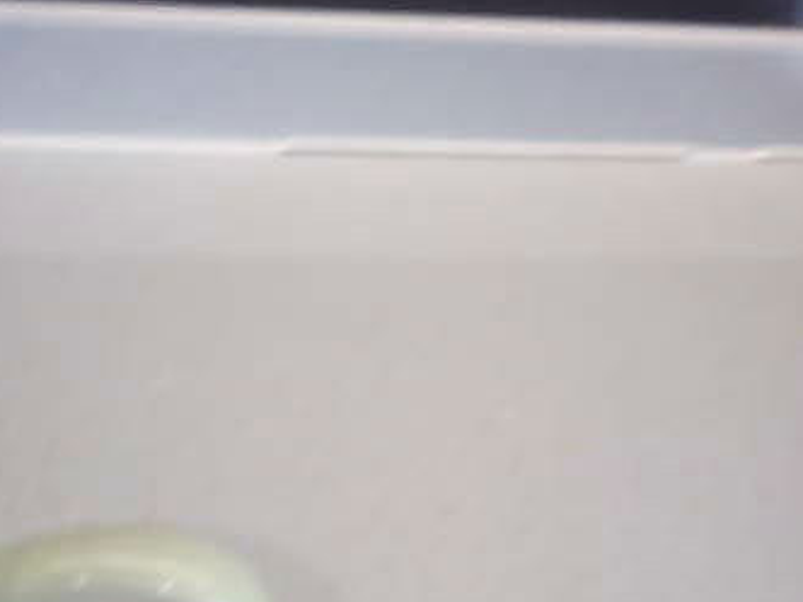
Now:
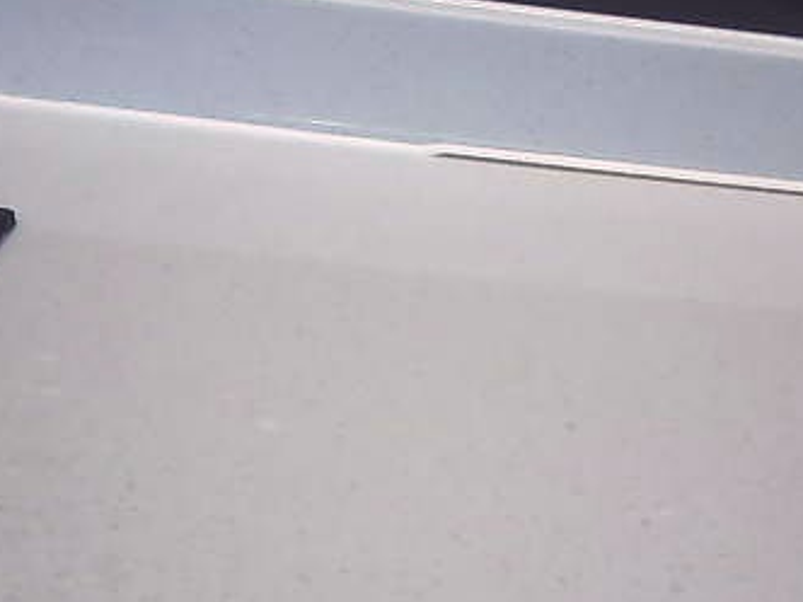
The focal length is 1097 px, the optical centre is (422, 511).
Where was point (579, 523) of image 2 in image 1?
[434, 434]
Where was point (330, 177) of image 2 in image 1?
[192, 180]
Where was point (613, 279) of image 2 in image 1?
[450, 243]
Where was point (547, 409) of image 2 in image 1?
[402, 351]
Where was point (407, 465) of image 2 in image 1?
[287, 405]
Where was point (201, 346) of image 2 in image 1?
[97, 330]
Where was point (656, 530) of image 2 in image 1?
[498, 433]
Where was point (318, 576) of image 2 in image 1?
[222, 494]
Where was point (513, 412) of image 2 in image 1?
[373, 356]
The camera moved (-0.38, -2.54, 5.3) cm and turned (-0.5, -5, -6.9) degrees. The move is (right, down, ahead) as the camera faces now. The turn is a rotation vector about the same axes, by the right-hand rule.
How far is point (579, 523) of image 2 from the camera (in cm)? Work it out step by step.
Same point in image 1: (434, 434)
Lens distortion: small
Without the rotation = (434, 434) rotated by (0.5, 5, 6.9) degrees = (540, 432)
Shift in y = 432 - 523 = -91 px
Pixels from centre = 432 - 511 = -79 px
Depth = (focal length × move down - pixels from centre × move ahead) / shift = (1097 × (-2.54) - (-79) × 5.3) / (-91) = (-2786.38 - (-418.7)) / (-91) = -2367.68 / (-91) = 26.0 cm
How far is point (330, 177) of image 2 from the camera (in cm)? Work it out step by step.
Same point in image 1: (192, 180)
Lens distortion: small
Without the rotation = (192, 180) rotated by (0.5, 5, 6.9) degrees = (331, 155)
Shift in y = 155 - 177 = -22 px
Pixels from centre = 155 - 511 = -356 px
Depth = (focal length × move down - pixels from centre × move ahead) / shift = (1097 × (-2.54) - (-356) × 5.3) / (-22) = (-2786.38 - (-1886.8)) / (-22) = -899.58 / (-22) = 40.9 cm
